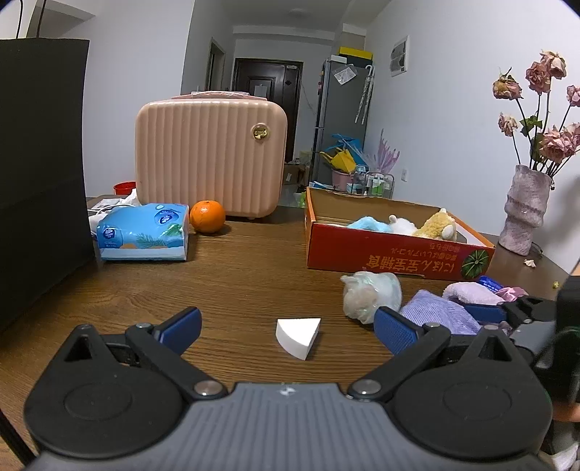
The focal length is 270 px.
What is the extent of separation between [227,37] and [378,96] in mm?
2619

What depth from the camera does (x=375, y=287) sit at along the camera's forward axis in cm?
25.7

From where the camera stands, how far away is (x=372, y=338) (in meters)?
0.265

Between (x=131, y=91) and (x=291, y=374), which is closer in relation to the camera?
(x=291, y=374)

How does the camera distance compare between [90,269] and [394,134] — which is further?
[394,134]

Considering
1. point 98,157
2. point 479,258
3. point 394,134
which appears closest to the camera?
point 479,258

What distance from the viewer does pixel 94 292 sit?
269mm

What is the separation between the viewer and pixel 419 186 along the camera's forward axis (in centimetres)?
160.0

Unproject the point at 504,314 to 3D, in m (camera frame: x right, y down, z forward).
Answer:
(0.211, 0.070, 0.196)

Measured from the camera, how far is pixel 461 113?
1101 millimetres

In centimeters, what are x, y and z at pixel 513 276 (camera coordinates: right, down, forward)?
(48.1, 7.2, 42.8)

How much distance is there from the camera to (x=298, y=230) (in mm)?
517

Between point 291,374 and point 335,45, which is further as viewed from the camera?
point 335,45

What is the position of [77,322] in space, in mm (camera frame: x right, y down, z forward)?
(-229, 87, 217)

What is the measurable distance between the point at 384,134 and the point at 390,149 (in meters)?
0.253

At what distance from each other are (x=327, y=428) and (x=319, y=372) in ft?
0.623

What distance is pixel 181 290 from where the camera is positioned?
0.999 ft

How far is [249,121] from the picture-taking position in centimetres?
44.8

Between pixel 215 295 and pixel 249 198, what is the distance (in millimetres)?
249

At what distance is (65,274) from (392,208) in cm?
62.4

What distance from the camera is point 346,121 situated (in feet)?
9.133

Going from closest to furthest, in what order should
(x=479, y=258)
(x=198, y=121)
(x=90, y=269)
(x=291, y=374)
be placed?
(x=291, y=374) → (x=90, y=269) → (x=479, y=258) → (x=198, y=121)

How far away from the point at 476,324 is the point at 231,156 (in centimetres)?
45.8
